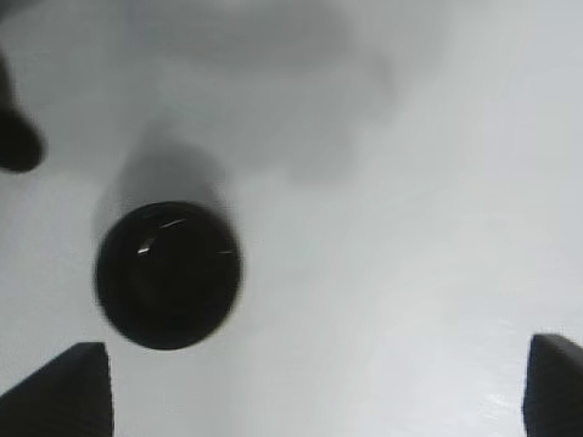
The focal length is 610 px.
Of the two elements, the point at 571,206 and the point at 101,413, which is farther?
the point at 571,206

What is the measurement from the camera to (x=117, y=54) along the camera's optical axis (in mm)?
253

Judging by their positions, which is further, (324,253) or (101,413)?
(324,253)

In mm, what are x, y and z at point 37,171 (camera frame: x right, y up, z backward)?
(-106, 20, -257)

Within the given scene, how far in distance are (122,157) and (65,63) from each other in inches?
1.73

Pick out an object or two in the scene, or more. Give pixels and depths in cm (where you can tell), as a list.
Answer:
- teacup (166,273): 25.3 cm
- kettle spout (0,136)

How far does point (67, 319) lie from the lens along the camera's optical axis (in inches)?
10.37

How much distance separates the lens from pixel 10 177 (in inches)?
10.14

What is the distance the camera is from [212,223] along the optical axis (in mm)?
251

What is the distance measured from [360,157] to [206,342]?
10.4cm

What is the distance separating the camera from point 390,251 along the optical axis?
261 millimetres

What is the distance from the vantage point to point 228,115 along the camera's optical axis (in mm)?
255

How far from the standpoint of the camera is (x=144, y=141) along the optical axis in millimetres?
256

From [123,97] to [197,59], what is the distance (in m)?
0.035

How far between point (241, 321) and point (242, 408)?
3.8cm

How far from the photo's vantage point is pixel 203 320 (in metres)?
0.250

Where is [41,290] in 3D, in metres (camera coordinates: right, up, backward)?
(-0.106, -0.030, -0.262)
